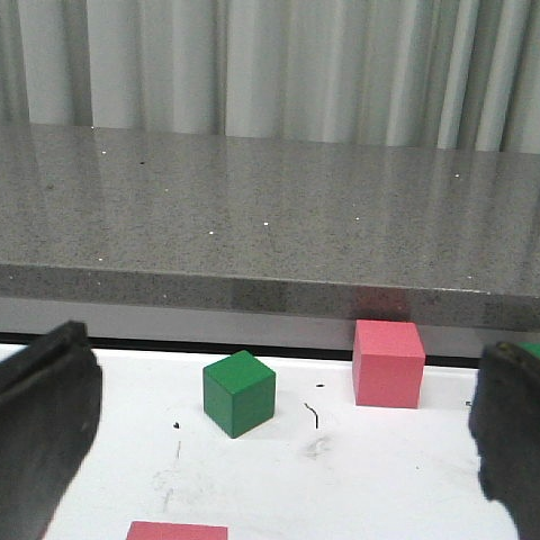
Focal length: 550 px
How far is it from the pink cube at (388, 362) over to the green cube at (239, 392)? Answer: 0.142 m.
